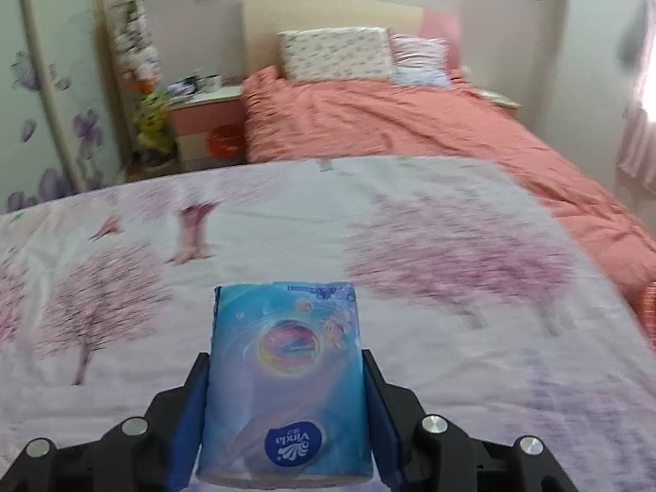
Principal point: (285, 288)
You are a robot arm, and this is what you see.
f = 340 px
Using the camera axes x forward, y right, z down, what are the x, y, z coordinates of the tissue in m?
Answer:
(0.094, 0.000, 0.040)
